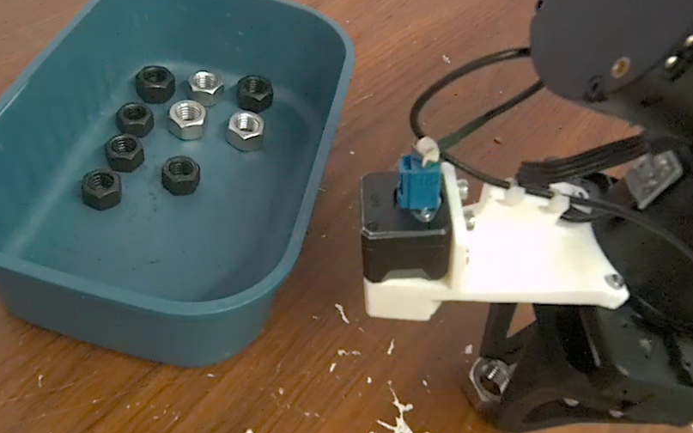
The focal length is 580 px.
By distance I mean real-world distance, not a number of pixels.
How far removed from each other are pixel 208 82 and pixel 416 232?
0.861 feet

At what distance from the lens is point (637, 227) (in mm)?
206

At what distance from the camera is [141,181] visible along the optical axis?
0.34m

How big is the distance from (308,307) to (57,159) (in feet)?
0.56

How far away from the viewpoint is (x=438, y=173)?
203 millimetres

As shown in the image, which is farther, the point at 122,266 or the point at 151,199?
the point at 151,199

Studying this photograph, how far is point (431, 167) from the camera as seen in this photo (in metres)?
0.20

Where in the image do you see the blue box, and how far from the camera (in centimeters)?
(93, 310), 23.3 centimeters

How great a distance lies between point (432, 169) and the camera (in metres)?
0.20

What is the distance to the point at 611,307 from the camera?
21.2cm

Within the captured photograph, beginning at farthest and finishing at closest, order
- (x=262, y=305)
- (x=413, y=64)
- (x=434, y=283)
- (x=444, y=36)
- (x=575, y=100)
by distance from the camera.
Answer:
1. (x=444, y=36)
2. (x=413, y=64)
3. (x=262, y=305)
4. (x=434, y=283)
5. (x=575, y=100)

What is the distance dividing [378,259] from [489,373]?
123mm

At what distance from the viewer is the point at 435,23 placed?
0.54 meters

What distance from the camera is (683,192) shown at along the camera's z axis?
0.637 ft

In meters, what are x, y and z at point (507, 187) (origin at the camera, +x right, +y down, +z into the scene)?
(0.057, -0.009, 0.217)

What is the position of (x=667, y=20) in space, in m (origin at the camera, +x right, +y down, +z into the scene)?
(0.066, -0.038, 0.128)

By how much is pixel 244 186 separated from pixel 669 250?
23.4cm

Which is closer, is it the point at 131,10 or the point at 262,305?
the point at 262,305
